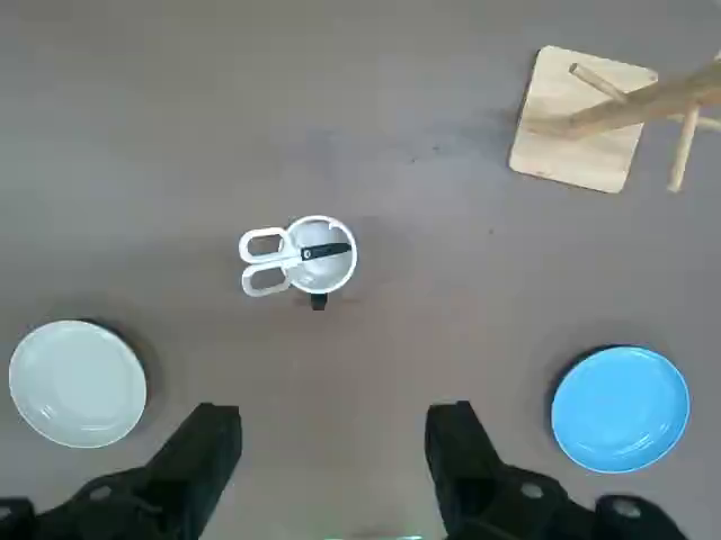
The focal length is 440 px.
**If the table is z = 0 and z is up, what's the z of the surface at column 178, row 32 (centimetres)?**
0.0

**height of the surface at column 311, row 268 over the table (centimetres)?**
1.8

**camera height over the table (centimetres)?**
60.8

